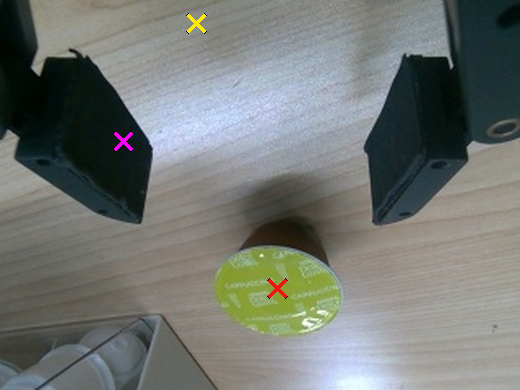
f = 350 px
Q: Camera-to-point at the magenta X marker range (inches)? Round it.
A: 4
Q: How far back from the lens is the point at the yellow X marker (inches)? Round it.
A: 5
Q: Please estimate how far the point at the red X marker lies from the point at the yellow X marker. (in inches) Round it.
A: 4
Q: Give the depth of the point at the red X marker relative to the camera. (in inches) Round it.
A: 6
